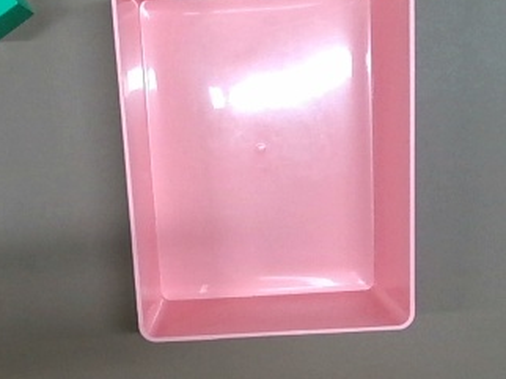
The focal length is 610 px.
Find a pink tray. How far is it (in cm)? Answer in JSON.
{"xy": [264, 60], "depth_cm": 58.1}
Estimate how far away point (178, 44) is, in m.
0.584
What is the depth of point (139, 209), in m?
0.552
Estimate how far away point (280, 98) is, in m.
0.588
